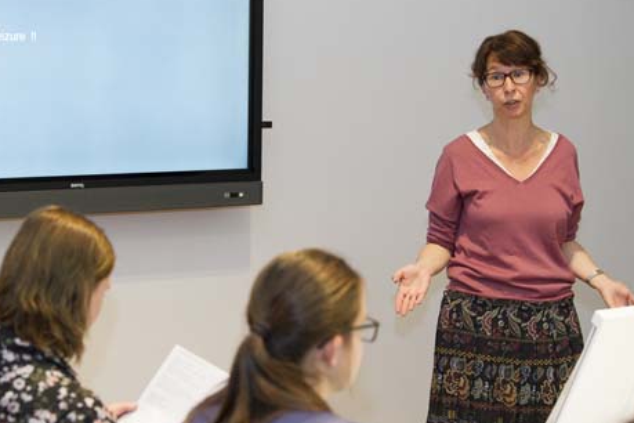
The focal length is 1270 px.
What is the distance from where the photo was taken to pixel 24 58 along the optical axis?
160 inches

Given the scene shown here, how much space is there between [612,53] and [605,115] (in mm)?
258

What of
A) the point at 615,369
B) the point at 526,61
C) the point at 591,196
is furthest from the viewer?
the point at 591,196

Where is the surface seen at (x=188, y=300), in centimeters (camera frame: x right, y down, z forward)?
(-46, 32, 455)

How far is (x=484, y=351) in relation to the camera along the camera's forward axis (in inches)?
141

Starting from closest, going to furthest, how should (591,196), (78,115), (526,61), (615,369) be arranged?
(615,369)
(526,61)
(78,115)
(591,196)

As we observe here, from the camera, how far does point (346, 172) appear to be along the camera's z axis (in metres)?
4.76

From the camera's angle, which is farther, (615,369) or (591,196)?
(591,196)

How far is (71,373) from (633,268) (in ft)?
11.9

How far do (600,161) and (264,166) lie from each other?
152 cm

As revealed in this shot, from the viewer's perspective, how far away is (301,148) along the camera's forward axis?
467cm

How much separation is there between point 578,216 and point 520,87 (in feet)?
1.49

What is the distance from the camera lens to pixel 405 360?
196 inches

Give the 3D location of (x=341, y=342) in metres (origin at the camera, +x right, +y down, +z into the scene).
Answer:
(0.04, 0.20, 1.96)

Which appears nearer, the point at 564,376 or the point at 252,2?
the point at 564,376

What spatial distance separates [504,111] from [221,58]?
1206 mm

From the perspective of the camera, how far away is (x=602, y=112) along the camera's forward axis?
17.3 ft

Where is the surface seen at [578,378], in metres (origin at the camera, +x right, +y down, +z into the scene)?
(0.51, 0.32, 2.51)

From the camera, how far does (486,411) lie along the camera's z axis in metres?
3.59

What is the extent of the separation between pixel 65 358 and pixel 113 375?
7.09ft

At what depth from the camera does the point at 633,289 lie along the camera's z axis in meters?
5.46

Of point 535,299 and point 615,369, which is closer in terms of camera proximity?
point 615,369

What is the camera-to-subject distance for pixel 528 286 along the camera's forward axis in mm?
3537
